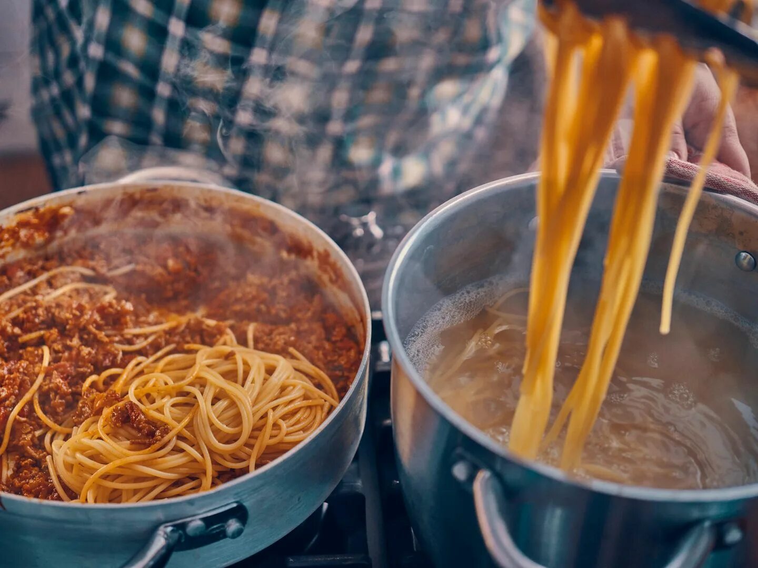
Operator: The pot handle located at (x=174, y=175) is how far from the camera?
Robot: 0.834 m
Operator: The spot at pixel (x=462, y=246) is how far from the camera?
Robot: 0.647 m
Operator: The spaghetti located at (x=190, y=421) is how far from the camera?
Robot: 0.689 m
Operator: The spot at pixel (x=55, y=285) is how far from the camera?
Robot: 0.787 m
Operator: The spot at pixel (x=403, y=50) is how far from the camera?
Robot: 0.935 m
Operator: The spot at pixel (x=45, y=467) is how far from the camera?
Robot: 0.668 m
